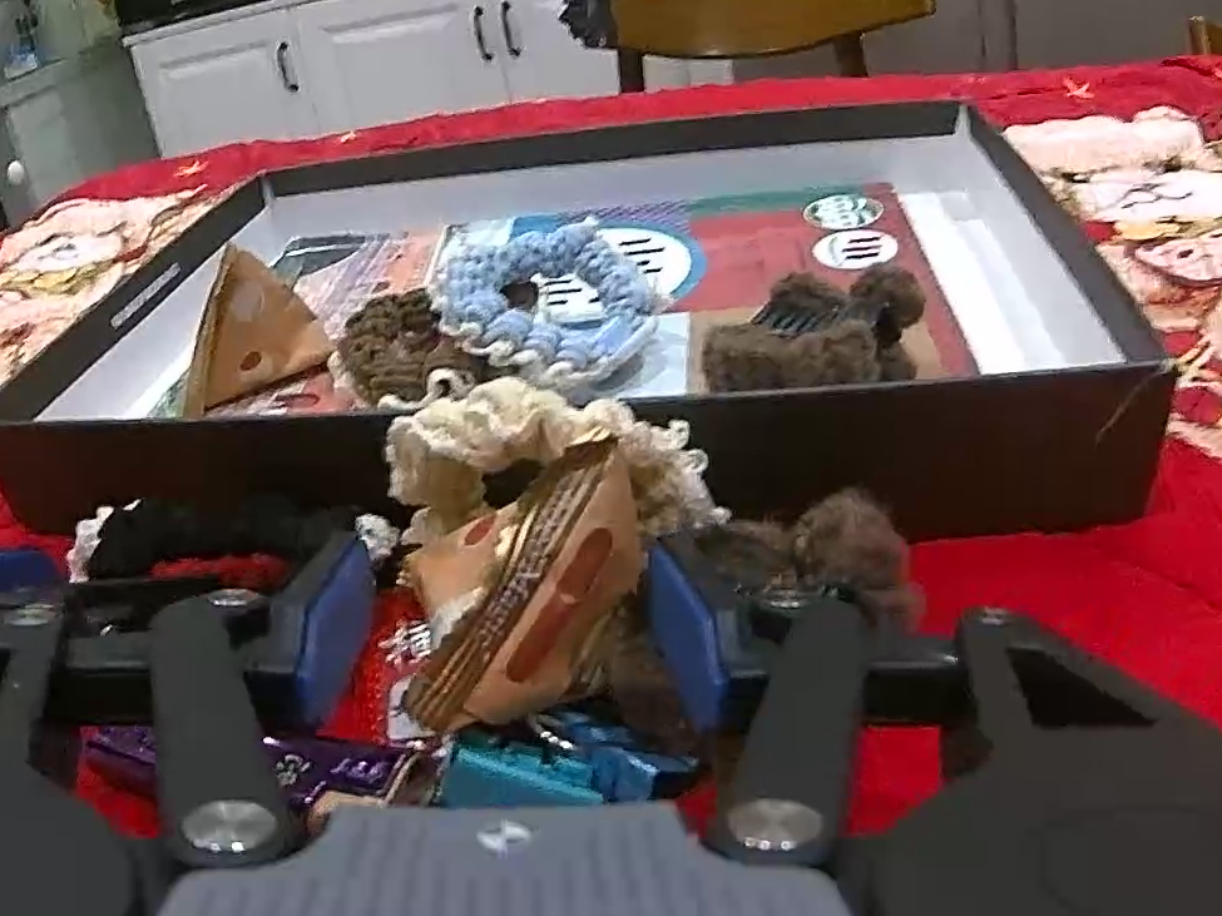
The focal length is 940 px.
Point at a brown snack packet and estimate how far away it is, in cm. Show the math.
Pixel: (262, 335)
Edge pixels: (198, 327), (320, 365)
Size in pixels = √((320 − 198)² + (365 − 327)²) = 128 px
Real size ≈ 4.3 cm
Distance from the camera = focal length × real size / size in pixels = 940 × 4.3 / 128 = 31.6 cm
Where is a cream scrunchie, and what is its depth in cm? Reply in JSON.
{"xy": [443, 447], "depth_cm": 17.3}
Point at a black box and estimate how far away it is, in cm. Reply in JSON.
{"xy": [1049, 436], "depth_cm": 17.2}
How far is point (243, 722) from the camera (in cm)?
7.0
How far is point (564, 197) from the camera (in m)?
0.394
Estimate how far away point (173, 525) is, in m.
0.205
